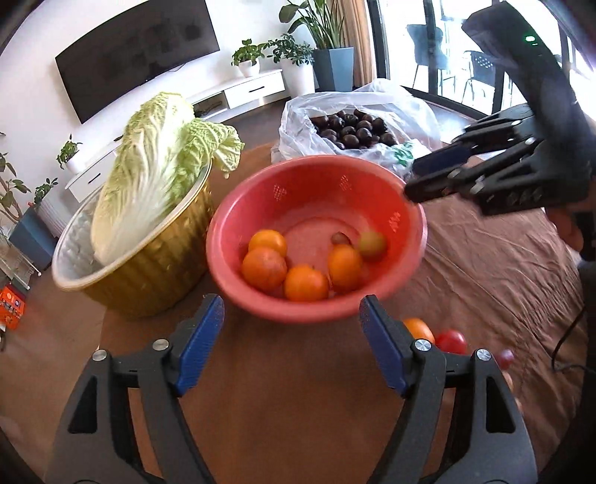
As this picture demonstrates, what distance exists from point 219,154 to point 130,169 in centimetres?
9.9

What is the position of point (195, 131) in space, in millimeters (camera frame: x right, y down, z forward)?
(-95, -106, 195)

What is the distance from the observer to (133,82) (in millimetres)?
1193

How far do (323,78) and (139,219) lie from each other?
226.8 cm

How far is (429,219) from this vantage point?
0.771 feet

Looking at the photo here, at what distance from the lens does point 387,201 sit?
0.211 meters

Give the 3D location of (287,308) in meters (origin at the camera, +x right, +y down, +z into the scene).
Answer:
(-0.003, 0.045, 0.142)

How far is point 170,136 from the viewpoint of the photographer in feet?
0.611

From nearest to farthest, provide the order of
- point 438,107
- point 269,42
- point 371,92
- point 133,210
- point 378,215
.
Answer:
1. point 133,210
2. point 378,215
3. point 371,92
4. point 269,42
5. point 438,107

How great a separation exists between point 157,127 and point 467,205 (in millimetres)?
375

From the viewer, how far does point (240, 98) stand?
1565 millimetres

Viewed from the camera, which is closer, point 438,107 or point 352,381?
point 352,381

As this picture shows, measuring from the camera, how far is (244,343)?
0.184 meters

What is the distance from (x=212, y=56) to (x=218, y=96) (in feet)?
1.436

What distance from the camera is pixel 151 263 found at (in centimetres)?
17.2

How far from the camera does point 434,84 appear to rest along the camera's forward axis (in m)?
1.608

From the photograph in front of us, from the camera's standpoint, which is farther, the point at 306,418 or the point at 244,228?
the point at 244,228

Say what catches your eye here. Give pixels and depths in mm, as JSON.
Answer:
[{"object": "yellowish tomato", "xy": [373, 244], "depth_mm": 196}, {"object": "red basin", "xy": [406, 209], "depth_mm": 183}, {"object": "small red tomato", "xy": [339, 238], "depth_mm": 224}, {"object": "napa cabbage", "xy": [148, 175], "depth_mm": 178}, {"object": "gold bowl", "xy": [148, 268], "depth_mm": 172}]
